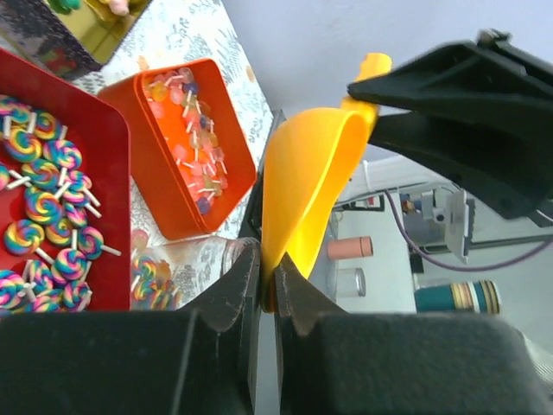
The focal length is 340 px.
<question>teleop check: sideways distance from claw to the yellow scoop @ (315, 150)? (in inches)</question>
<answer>right 0.8 inches</answer>
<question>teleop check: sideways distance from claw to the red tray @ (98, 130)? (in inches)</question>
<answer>left 5.8 inches</answer>
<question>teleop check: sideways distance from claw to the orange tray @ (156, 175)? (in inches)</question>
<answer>left 4.6 inches</answer>
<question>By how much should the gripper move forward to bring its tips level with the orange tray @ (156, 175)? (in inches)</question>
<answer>6.8 inches</answer>
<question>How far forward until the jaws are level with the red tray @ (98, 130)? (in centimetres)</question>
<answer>15.7 centimetres</answer>
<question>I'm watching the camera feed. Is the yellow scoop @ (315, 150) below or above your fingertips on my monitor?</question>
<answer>above</answer>
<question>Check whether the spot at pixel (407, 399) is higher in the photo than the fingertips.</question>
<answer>no</answer>
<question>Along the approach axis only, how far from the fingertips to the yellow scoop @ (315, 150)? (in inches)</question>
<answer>1.0 inches</answer>
